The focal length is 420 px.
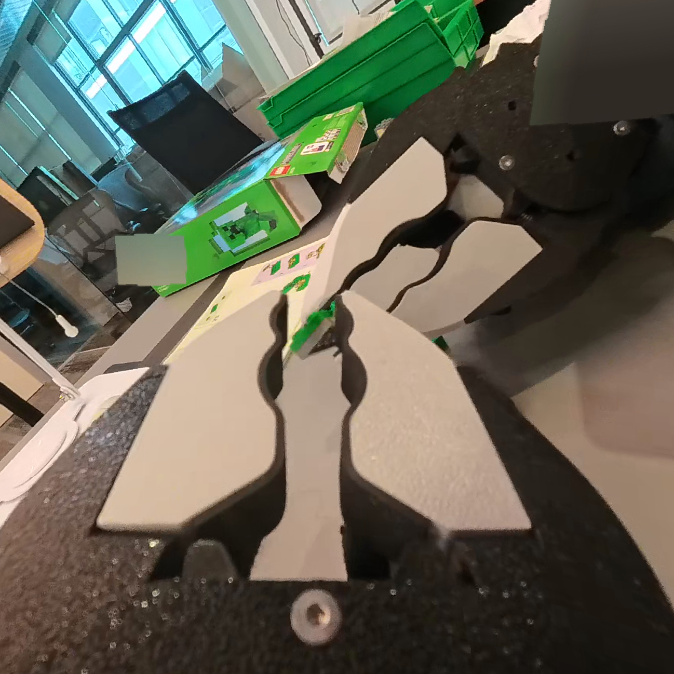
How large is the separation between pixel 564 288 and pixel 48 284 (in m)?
4.180

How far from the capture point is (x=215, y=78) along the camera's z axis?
385.1 cm

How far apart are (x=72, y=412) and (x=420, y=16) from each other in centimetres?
60.0

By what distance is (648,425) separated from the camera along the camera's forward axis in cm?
15.1

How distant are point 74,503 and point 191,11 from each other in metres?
5.597

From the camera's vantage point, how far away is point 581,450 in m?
0.156

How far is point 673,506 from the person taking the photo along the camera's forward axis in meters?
0.131

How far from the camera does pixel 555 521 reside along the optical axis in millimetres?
67

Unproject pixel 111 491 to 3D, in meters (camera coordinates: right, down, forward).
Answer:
(-0.037, 0.025, 0.066)

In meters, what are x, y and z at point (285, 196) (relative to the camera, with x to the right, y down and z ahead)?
(-0.062, -0.160, 0.467)

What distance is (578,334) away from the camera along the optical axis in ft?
0.634

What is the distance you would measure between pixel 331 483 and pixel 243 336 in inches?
4.79

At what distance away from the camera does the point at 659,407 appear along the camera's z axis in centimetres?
15.3

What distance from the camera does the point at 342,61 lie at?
0.555 meters

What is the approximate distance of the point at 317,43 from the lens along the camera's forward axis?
66.08 inches

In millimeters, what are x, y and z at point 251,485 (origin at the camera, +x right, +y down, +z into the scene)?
(-15, 24, 69)
